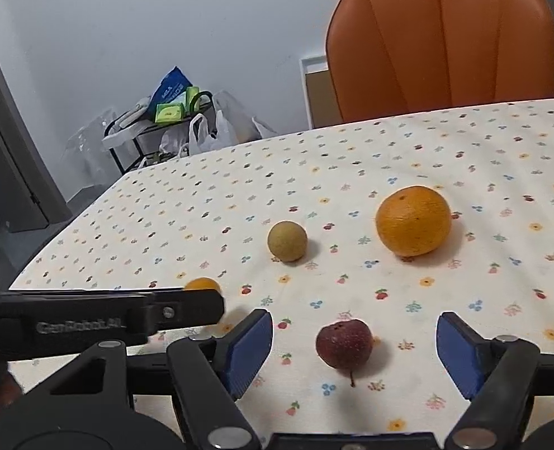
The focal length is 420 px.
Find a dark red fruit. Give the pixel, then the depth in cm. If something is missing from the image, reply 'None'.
x=345, y=344, 18.3 cm
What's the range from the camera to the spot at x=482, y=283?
19.8 cm
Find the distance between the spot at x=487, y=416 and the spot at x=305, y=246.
21.8 cm
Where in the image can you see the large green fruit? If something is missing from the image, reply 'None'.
None
